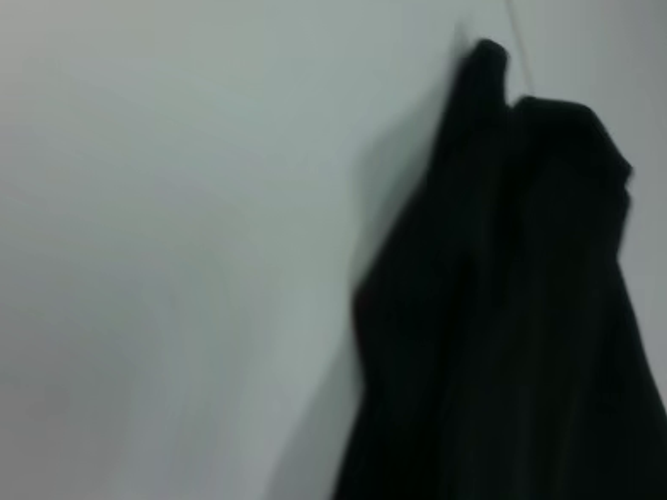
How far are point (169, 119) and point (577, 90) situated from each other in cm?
35.5

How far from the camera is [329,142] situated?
0.24 m

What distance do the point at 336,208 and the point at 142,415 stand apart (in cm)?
9.2

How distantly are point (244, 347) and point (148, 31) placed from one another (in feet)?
0.20

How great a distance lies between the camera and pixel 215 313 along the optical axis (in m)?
0.19

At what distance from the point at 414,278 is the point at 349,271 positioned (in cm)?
2.2

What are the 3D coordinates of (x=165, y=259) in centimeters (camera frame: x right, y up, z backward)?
(-2.9, -0.2, -17.6)

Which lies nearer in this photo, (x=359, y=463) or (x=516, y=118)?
(x=359, y=463)

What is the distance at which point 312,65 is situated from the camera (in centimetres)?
23.9

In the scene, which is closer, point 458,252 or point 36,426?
point 36,426

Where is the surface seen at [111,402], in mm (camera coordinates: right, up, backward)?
(-34, -24, -158)

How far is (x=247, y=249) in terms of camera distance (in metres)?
0.20

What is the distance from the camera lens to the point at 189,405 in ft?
0.59

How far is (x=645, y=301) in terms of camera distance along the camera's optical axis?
2.005 feet

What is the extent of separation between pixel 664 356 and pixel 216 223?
512 millimetres

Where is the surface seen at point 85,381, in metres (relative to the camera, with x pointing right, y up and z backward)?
(-0.037, -0.020, -0.153)

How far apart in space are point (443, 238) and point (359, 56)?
0.05m

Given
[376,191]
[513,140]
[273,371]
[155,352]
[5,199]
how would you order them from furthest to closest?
[513,140], [376,191], [273,371], [155,352], [5,199]

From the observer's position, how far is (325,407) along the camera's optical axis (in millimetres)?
228

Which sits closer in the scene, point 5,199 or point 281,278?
point 5,199

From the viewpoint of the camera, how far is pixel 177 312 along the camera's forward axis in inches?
7.02

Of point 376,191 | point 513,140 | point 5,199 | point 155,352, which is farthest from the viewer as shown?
point 513,140

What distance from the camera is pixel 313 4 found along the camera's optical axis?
0.24 meters
